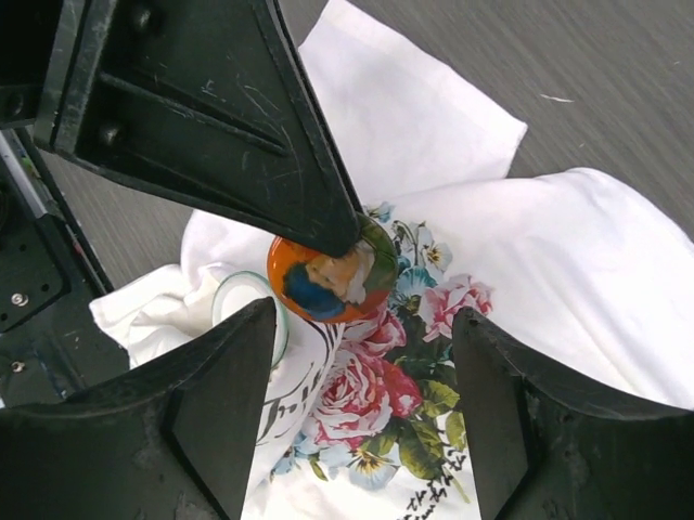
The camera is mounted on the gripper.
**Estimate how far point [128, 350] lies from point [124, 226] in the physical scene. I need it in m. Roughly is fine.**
0.11 metres

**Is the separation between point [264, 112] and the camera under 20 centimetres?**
yes

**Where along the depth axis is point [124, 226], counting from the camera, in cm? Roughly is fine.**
39 centimetres

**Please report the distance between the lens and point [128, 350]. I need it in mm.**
347 millimetres

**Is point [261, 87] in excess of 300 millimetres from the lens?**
no

